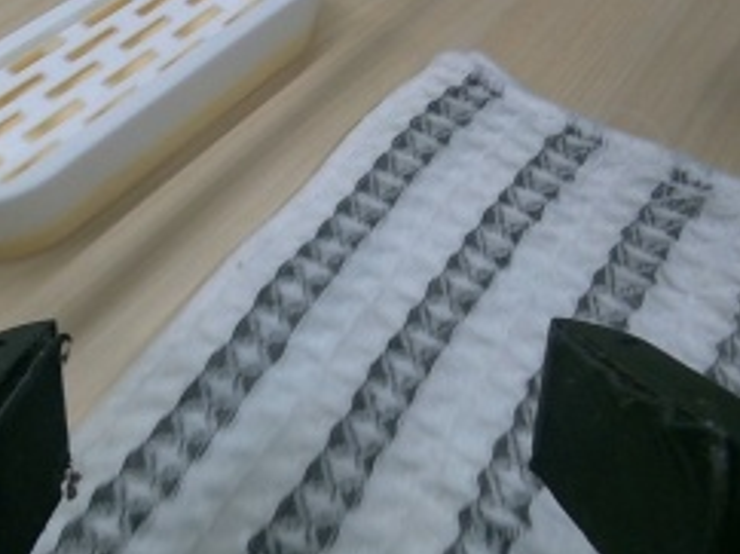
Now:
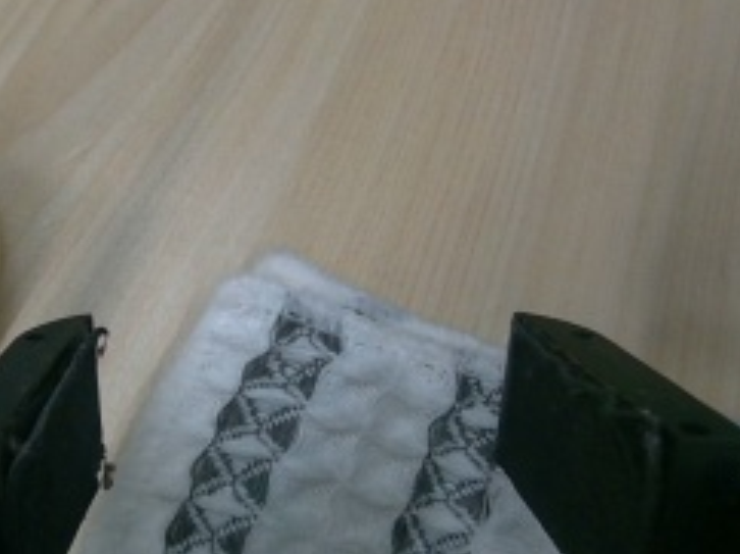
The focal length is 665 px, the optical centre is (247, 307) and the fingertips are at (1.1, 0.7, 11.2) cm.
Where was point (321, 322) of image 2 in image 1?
[492, 84]
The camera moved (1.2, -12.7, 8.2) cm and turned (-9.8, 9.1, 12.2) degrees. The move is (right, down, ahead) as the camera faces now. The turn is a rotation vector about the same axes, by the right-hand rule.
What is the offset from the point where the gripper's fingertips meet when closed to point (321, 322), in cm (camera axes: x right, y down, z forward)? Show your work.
Match in image 1: (492, 84)
Lens distortion: small
Without the rotation = (492, 84) rotated by (9.8, -9.1, -12.2) degrees = (327, -78)
Shift in y = -78 - 322 = -400 px
Pixels from centre = -78 - 307 = -385 px
Depth = (focal length * move down - pixels from centre * move ahead) / shift = (665 * (-12.7) - (-385) * 8.2) / (-400) = (-8445.5 - (-3157)) / (-400) = -5288.5 / (-400) = 13.2 cm
Right of the camera = (x - centre x) * depth / focal length = (321 - 247) * 13.2 / 665 = 1.5 cm
Down from the camera = (y - centre y) * depth / focal length = (322 - 307) * 13.2 / 665 = 0.3 cm
Offset = (right, down, depth) - fingertips = (1.5, 0.3, 13.2) - (1.1, 0.7, 11.2) = (0.4, -0.4, 2.0) cm
Between the fingers? no
